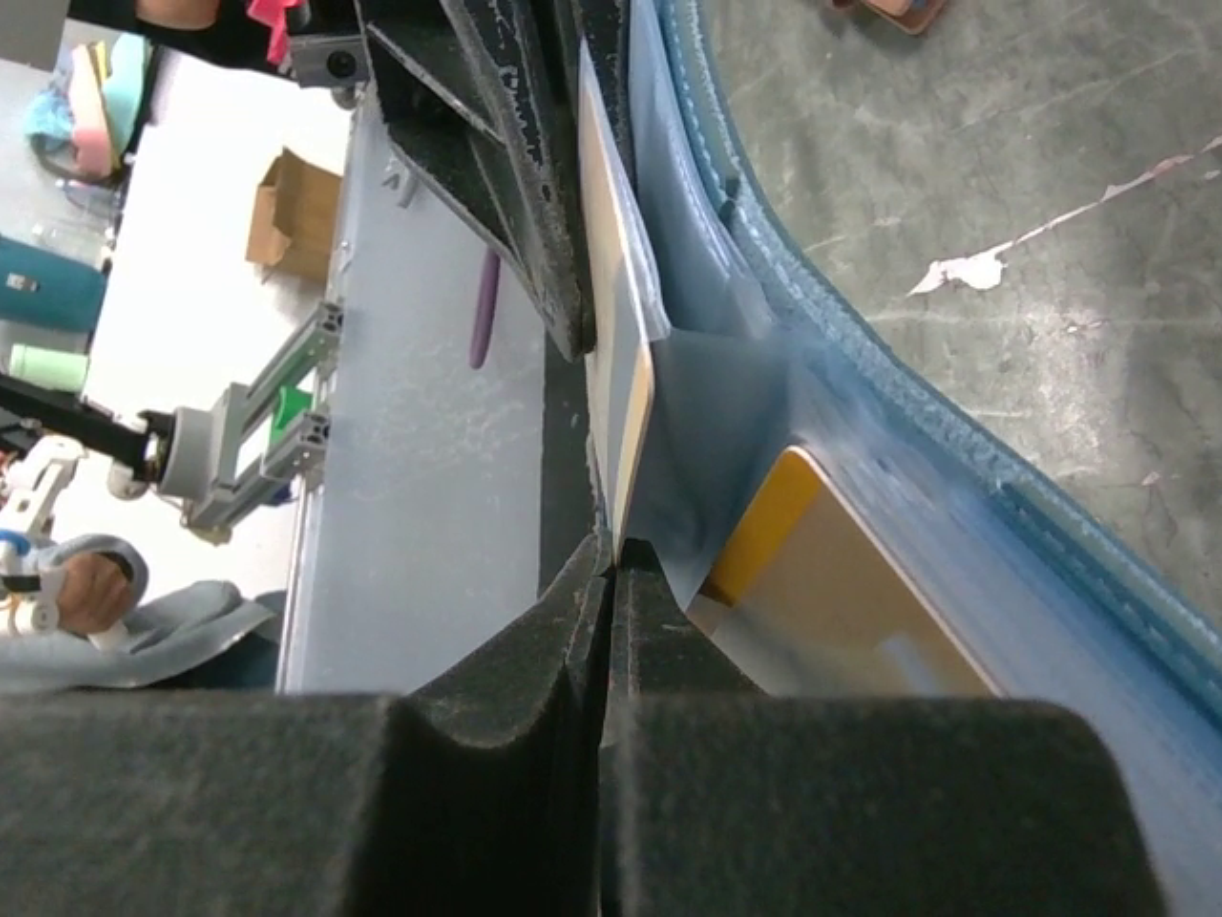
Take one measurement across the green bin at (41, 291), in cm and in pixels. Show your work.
Actual size ≈ 20.9 cm
Edge pixels: (33, 326), (49, 253)
Size in pixels = √((49 - 33)² + (326 - 253)²) = 75 px
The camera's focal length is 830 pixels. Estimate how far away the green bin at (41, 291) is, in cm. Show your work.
Distance = focal length · actual size / size in pixels = 830 · 20.9 / 75 = 231.3 cm
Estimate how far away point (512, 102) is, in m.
0.131
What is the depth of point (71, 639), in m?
0.898
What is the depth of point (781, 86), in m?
0.363
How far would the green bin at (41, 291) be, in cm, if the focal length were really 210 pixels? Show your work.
Distance = focal length · actual size / size in pixels = 210 · 20.9 / 75 = 58.5 cm
